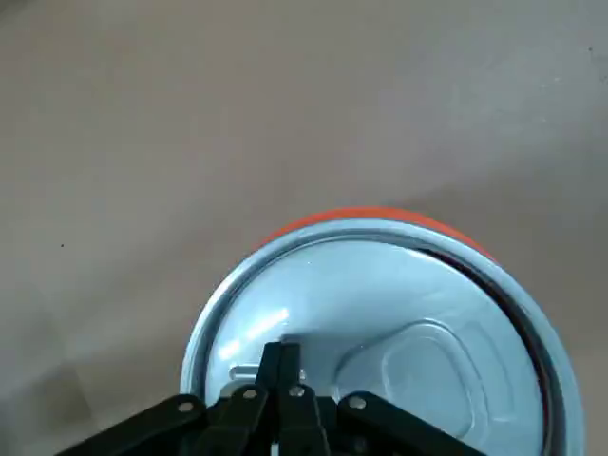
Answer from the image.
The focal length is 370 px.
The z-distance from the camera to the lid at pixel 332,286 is 15.3 centimetres.
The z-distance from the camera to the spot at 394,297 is 14.9 centimetres.
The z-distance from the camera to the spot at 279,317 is 15.8 centimetres.
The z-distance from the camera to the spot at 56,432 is 42.5 centimetres.
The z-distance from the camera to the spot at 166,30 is 39.5 centimetres.
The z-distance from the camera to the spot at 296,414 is 9.6 centimetres.
